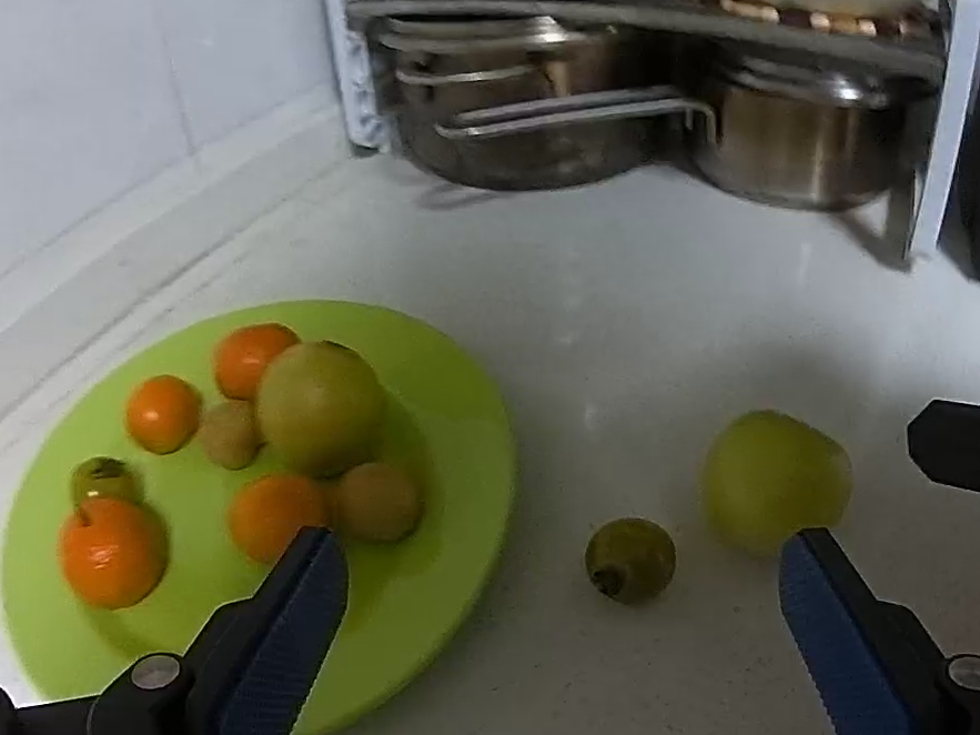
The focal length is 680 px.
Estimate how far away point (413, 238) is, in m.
0.394
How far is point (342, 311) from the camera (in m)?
0.307
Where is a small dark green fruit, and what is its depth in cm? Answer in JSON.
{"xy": [629, 560], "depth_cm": 20.0}
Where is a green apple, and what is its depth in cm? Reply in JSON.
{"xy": [774, 482], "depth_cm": 19.9}
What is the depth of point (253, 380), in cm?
25.2
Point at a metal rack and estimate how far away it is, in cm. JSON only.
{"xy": [638, 13], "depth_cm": 32.6}
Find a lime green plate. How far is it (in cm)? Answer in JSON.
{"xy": [461, 469], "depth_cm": 23.9}
